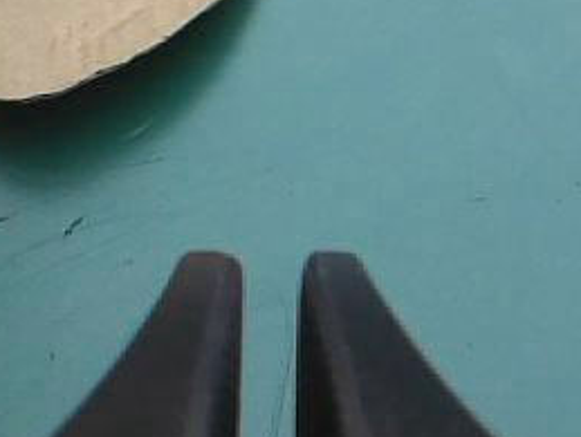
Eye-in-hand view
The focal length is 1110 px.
distance camera to point x=113, y=122	11.2 in
point x=169, y=314 camera distance	4.1 in
point x=106, y=101 observed depth	11.3 in
point x=427, y=135 distance from lens	11.4 in
point x=301, y=171 depth value	11.1 in
depth to point x=279, y=361	10.1 in
range to point x=568, y=75	11.8 in
point-to-point distance point x=568, y=75–point x=113, y=122	4.8 in
